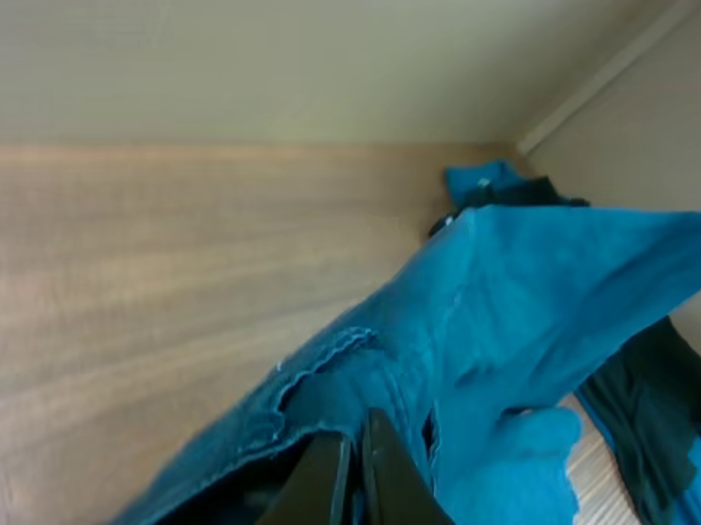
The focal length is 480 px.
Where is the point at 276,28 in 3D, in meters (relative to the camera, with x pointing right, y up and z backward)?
(-0.071, 0.226, -0.457)

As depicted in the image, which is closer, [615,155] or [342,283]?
[342,283]

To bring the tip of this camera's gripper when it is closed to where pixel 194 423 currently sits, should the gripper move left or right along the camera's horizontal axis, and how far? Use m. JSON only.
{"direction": "left", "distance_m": 0.123}

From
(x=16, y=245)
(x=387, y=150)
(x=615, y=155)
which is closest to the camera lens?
(x=16, y=245)

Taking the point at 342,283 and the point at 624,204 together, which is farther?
the point at 624,204

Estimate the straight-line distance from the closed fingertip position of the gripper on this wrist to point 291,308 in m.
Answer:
0.386

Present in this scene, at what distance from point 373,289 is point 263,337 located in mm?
153

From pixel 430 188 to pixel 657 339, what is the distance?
1.472ft

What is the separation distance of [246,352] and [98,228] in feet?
0.567

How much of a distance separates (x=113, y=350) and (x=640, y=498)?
59.0 cm

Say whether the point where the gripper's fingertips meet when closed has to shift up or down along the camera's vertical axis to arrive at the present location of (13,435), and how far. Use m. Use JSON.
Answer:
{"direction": "down", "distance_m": 0.081}

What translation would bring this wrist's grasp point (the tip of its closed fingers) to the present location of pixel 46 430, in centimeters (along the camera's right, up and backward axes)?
(-20.9, -8.1, -23.0)

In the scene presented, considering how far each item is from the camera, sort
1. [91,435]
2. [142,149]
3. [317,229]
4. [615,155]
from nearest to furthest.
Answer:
[91,435] → [142,149] → [317,229] → [615,155]

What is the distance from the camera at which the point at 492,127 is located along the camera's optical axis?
33.47 inches

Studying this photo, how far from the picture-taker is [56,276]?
387 millimetres

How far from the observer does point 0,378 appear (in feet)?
1.083

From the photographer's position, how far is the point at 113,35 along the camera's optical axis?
38.9 cm

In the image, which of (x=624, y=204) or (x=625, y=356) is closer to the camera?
(x=625, y=356)

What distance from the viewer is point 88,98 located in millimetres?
427

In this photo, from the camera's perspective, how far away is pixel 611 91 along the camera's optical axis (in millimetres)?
793

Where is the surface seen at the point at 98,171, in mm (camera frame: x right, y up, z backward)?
(-243, 88, -460)

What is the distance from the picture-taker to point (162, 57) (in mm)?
426

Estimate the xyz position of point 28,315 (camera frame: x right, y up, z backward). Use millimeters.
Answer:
(-244, -40, -361)

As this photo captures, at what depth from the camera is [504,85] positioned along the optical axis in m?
0.739

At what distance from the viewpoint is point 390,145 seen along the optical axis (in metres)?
0.734

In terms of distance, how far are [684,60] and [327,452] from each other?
2.891 ft

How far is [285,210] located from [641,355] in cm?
56.3
